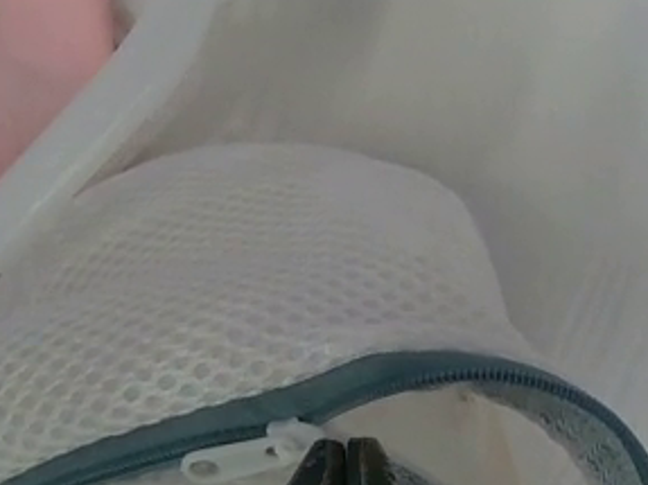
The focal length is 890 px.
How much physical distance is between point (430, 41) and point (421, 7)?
10mm

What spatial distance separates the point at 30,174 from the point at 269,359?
68mm

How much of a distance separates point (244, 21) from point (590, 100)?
108mm

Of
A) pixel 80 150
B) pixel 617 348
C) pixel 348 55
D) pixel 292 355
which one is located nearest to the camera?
pixel 292 355

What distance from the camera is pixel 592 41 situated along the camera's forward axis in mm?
257

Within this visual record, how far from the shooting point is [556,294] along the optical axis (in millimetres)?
256

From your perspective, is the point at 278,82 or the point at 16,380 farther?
the point at 278,82

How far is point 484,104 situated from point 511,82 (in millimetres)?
10

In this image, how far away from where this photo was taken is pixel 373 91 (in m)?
0.273

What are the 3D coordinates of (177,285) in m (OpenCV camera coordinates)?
(-0.027, 0.008, 0.167)

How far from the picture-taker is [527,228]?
0.851 feet

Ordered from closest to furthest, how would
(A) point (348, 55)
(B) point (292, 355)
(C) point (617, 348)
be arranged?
(B) point (292, 355), (C) point (617, 348), (A) point (348, 55)

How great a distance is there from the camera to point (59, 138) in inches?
7.12

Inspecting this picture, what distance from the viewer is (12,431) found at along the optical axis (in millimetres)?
156

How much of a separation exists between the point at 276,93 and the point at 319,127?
0.057ft

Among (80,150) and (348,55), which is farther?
(348,55)

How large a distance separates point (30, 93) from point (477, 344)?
178mm

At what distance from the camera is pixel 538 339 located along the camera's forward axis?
0.257 meters

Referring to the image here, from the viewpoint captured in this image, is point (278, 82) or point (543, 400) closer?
point (543, 400)

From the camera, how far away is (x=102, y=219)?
0.642 ft

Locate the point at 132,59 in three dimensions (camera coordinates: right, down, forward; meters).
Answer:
(-0.037, -0.035, 0.178)

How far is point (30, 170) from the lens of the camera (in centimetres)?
18.2

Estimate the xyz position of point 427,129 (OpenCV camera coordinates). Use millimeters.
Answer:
(31, -33, 268)
